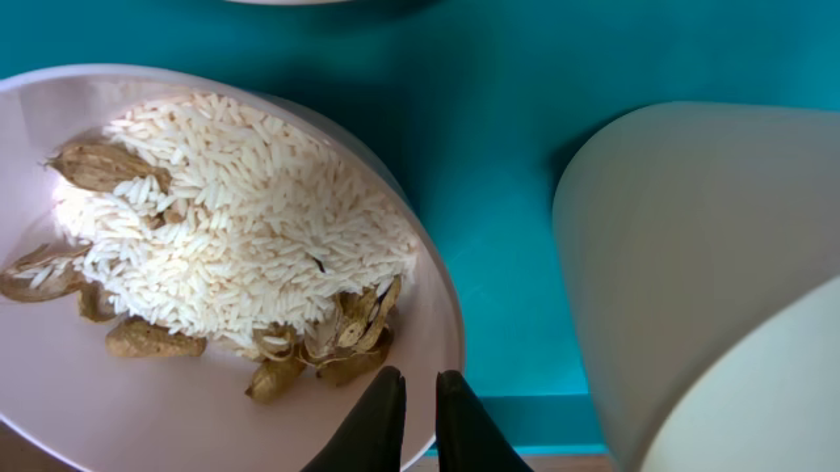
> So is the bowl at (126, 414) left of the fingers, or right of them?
left
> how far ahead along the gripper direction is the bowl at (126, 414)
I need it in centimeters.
1.8 centimeters
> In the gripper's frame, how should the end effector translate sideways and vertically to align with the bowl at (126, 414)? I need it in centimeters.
8.7 centimeters left / 3.0 centimeters down
